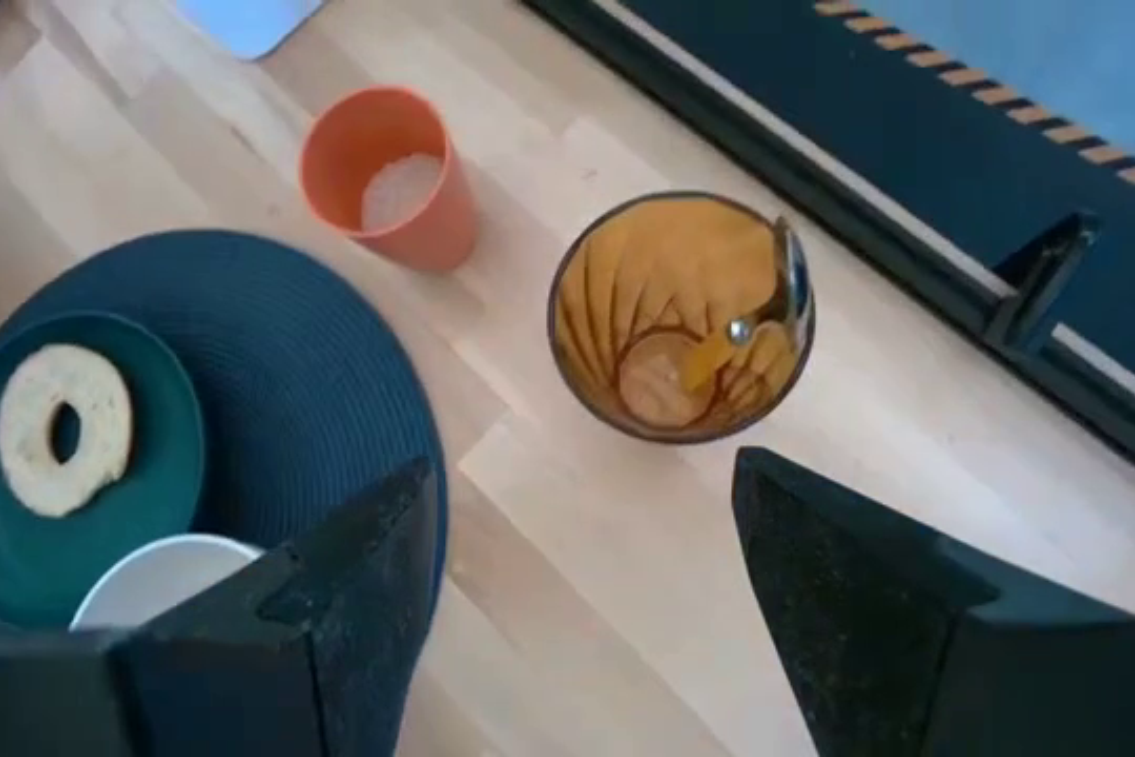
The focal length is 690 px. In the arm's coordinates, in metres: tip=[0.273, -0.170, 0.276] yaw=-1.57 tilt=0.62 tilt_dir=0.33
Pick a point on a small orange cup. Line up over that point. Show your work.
Small orange cup: at (379, 127)
Spot straight below the gripper: (652, 525)
Error right in the picture ≈ -0.132 m
Error up in the picture ≈ 0.209 m
Picture right, in the arm's axes = (cos(yaw), sin(yaw)) = (cos(-1.57), sin(-1.57)) = (0.001, -1.000)
Picture up, in the arm's axes = (-sin(yaw), cos(yaw)) = (1.000, 0.001)
Move = error right × picture right + error up × picture up = -0.132 × (0.001, -1.000) + 0.209 × (1.000, 0.001) = (0.209, 0.132) m
Goal = tip + move = (0.273, -0.170) + (0.209, 0.132) = (0.482, -0.038) m
Distance to move = √(0.209² + 0.132²) = 0.247 m
Lined up already (within 0.02 m)? 0.247 ≥ 0.02, so no
